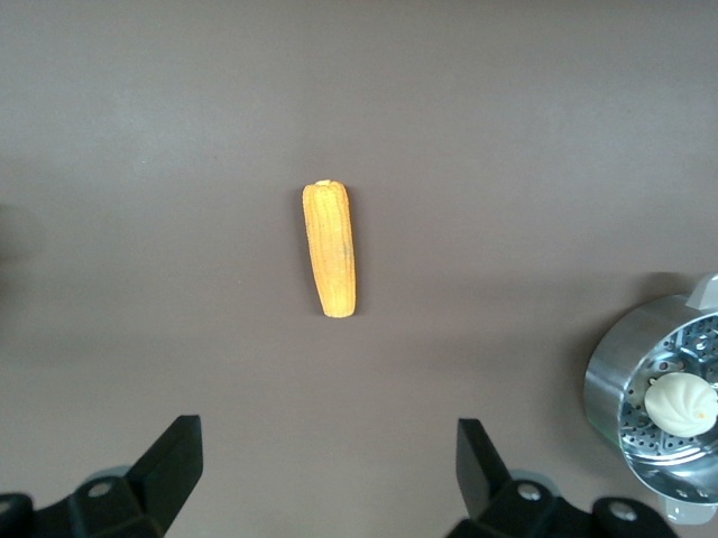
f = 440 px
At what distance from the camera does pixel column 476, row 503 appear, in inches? 5.0
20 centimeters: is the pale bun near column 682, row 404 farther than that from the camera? Yes.
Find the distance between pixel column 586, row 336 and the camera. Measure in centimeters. 54.2
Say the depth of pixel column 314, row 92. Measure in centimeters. 48.1
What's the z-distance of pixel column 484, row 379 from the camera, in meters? 0.549
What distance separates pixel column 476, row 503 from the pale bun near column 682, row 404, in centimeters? 53.3
